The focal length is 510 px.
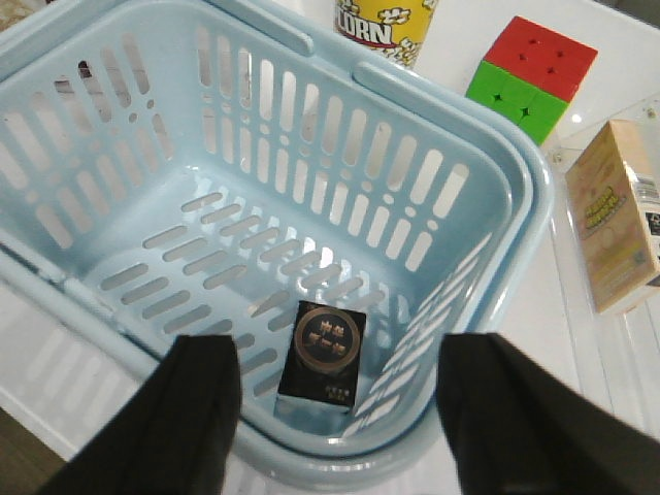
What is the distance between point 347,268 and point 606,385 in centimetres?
23.2

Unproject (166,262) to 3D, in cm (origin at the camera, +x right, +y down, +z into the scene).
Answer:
(-13.5, 2.3, 43.0)

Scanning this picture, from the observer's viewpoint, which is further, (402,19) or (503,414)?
(402,19)

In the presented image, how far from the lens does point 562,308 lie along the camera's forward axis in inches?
17.76

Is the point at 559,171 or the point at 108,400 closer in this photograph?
the point at 108,400

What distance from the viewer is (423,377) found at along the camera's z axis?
0.718 ft

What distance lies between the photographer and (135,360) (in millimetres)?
207

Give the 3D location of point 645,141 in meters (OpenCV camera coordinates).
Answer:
(0.276, -0.081, 0.445)

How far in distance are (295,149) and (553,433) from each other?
34.1 centimetres

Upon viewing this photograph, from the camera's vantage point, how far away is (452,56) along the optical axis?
614 millimetres

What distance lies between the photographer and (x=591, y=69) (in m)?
0.62

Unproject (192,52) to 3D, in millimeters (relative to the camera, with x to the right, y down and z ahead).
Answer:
(-99, -136, 378)

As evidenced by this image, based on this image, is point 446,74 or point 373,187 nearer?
point 373,187

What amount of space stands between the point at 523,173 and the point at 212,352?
22.9 centimetres

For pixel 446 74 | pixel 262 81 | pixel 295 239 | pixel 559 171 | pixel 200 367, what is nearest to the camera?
pixel 200 367

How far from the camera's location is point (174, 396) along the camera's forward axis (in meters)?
0.09

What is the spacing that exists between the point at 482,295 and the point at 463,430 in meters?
0.16

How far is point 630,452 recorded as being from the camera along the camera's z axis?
0.229 feet

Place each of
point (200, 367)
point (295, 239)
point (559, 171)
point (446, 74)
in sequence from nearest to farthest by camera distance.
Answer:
point (200, 367) → point (295, 239) → point (559, 171) → point (446, 74)

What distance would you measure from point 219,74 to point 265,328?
201mm

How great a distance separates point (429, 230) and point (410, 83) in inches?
4.45

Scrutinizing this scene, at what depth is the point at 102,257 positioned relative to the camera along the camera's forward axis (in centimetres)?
42.5

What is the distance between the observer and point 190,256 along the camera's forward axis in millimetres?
435
